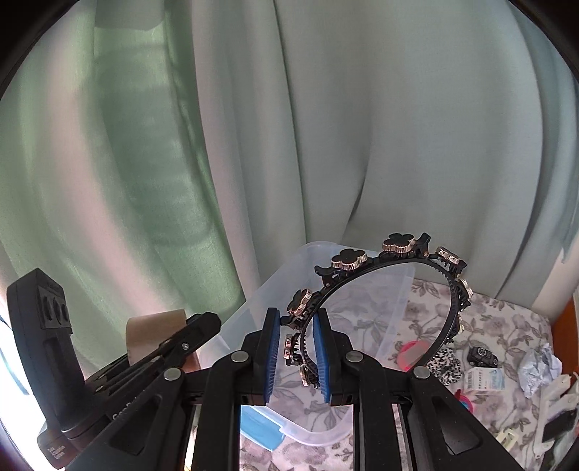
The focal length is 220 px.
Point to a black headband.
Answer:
(391, 286)

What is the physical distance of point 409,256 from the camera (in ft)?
0.370

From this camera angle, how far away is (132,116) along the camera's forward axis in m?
0.213

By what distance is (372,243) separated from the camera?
0.484m

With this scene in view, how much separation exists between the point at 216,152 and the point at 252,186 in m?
0.098

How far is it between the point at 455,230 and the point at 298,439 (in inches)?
16.36

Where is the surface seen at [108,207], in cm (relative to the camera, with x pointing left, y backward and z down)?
(20.1, -17.6, -5.2)

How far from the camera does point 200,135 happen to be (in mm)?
310

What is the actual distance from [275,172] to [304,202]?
103 millimetres

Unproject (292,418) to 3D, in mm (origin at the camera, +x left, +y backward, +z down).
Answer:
(0, -291, 264)

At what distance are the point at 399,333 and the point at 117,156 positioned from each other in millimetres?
577

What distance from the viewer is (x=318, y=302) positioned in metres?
0.119

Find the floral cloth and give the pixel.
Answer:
[499,326]

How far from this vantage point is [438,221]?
346 millimetres

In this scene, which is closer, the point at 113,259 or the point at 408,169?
the point at 113,259

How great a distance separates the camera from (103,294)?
0.216 meters

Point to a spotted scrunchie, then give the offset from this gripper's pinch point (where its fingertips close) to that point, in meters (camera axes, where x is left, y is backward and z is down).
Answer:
(445, 366), offset (-0.244, -0.132, 0.142)

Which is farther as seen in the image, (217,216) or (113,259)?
(217,216)

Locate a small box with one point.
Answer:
[485,379]

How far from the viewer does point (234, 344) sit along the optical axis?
0.289 meters
